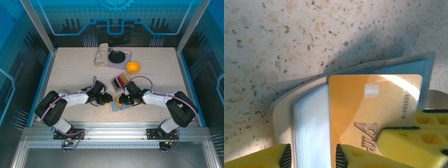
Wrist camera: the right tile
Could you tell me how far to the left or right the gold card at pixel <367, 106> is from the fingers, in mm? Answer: Approximately 35mm to the right.
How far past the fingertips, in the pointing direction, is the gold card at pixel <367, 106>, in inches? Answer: The gold card at pixel <367, 106>: 1.3in.
